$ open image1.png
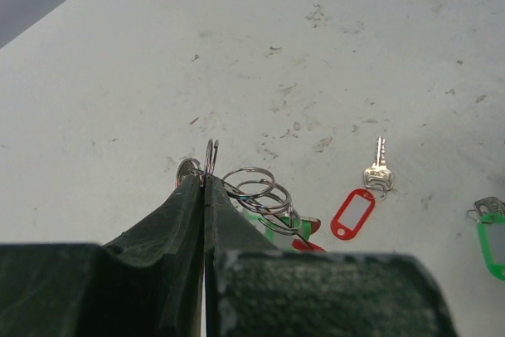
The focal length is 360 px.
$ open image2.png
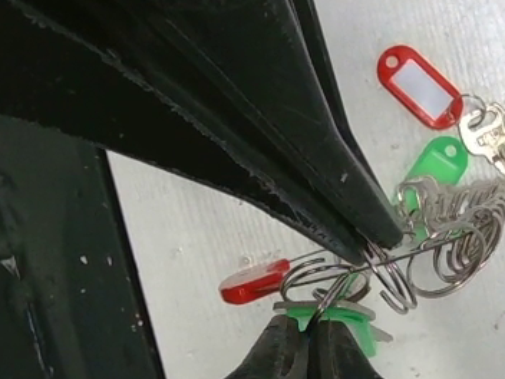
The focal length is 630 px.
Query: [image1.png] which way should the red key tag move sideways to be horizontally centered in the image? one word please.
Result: left
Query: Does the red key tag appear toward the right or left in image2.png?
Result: right
